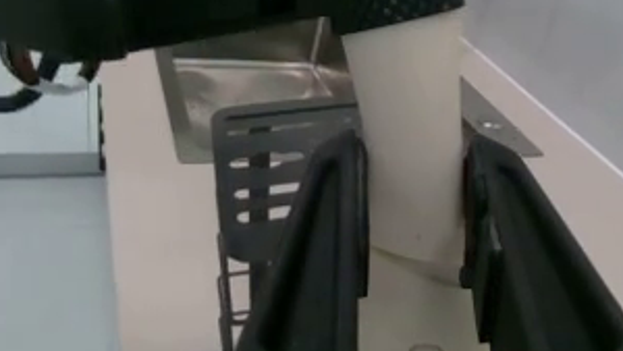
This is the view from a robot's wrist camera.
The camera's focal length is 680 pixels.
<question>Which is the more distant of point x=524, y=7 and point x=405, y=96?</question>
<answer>point x=524, y=7</answer>
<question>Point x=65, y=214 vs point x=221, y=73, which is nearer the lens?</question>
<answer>point x=221, y=73</answer>
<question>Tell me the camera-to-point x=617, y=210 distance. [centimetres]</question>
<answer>around 62.4 cm</answer>
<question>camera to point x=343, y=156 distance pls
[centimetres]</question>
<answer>around 10.9 cm</answer>
